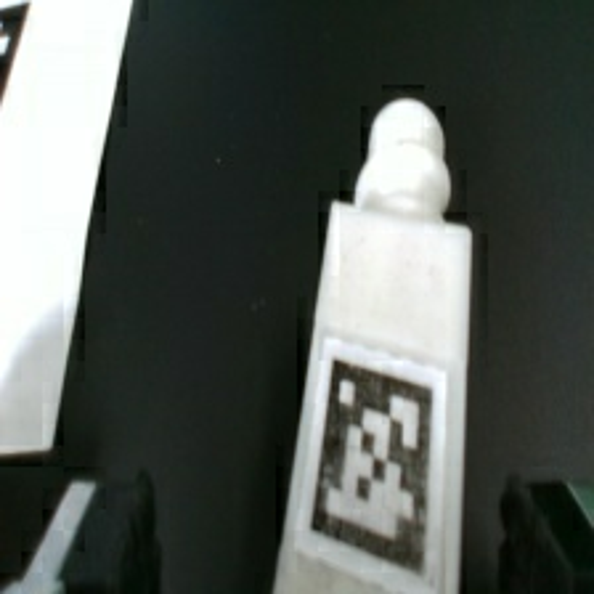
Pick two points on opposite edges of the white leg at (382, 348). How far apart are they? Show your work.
Actual span ≈ 3.2 cm
Edge pixels: (312, 346), (469, 352)
Span in the image = sqrt((469 - 312)^2 + (352 - 346)^2) = 157 px
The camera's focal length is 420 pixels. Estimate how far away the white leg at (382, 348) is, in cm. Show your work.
Depth = focal length * actual span / span in the image = 420 * 3.2 / 157 = 8.6 cm
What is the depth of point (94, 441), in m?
0.122
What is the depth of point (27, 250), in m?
0.148
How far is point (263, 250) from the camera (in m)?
0.137
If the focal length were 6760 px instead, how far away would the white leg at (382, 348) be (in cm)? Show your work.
Depth = focal length * actual span / span in the image = 6760 * 3.2 / 157 = 137.8 cm
